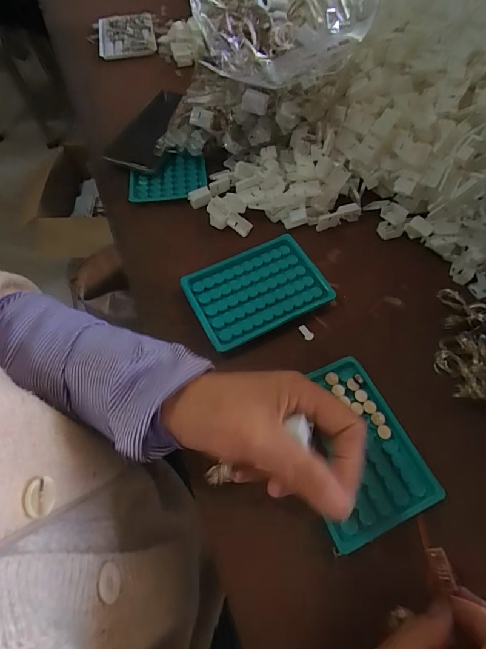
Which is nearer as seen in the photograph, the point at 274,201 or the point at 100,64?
the point at 274,201

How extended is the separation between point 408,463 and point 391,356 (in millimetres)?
101

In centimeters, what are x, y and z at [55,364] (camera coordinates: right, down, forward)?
(-13.6, 2.9, 26.2)

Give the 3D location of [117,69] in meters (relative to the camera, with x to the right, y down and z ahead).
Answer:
(-0.228, -0.462, 0.655)

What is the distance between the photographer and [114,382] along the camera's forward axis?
9.41 inches

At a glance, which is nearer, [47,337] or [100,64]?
[47,337]

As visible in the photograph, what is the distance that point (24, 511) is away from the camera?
20.1cm

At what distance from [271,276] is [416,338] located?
0.516 ft

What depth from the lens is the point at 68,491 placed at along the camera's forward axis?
0.235m

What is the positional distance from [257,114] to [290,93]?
41 millimetres

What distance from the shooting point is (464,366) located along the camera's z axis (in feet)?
1.069

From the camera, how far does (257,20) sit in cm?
41.9

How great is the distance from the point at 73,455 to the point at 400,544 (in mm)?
254

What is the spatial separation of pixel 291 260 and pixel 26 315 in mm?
258

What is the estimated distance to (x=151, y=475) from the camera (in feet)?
1.226

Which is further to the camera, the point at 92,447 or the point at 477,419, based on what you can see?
the point at 477,419

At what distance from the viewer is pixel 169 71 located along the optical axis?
0.629 m

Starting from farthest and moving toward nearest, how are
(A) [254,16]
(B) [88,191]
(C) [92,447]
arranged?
(B) [88,191] → (A) [254,16] → (C) [92,447]

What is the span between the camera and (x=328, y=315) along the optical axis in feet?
1.213

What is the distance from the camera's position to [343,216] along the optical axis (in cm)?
43.0

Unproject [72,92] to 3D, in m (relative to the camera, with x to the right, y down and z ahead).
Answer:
(-0.389, -0.529, 0.825)

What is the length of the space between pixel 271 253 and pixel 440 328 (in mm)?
189

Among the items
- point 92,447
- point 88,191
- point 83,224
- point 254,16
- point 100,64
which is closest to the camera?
point 92,447
